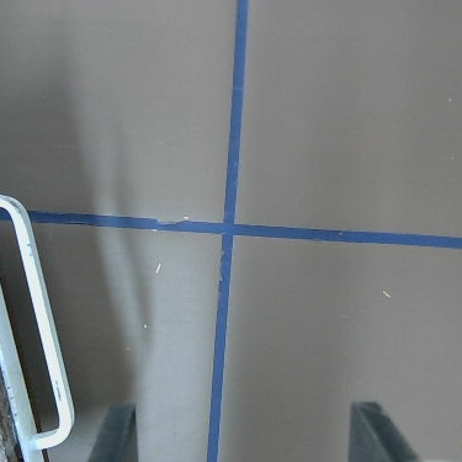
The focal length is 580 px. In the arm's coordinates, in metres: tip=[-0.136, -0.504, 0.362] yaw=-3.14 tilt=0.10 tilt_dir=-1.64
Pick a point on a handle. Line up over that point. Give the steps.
Handle: at (33, 442)
Where the gripper would land: (223, 296)
Gap right in the picture ≈ -0.124 m
Gap up in the picture ≈ -0.077 m
Picture right, in the arm's axes = (cos(yaw), sin(yaw)) = (cos(-3.14), sin(-3.14)) = (-1.000, -0.002)
Picture up, in the arm's axes = (-sin(yaw), cos(yaw)) = (0.002, -1.000)
Move = gap right × picture right + gap up × picture up = -0.124 × (-1.000, -0.002) + (-0.077) × (0.002, -1.000) = (0.124, 0.077) m
New position = tip + move = (-0.136, -0.504) + (0.124, 0.077) = (-0.012, -0.427) m
Distance to move = √(0.124² + 0.077²) = 0.146 m
Lined up before the move (within 0.02 m)? 0.146 ≥ 0.02, so no
